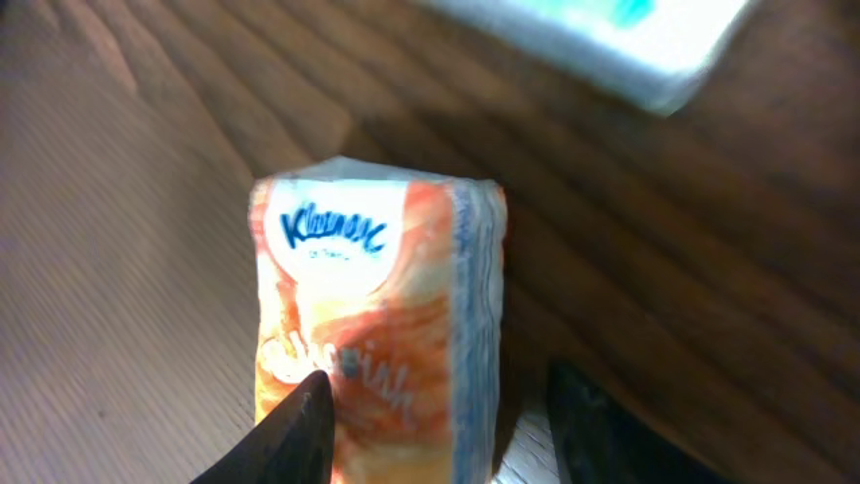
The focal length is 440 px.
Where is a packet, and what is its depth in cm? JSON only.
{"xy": [378, 235], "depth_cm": 8.4}
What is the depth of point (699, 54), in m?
0.088
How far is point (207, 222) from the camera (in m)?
0.145
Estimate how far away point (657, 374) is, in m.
0.091
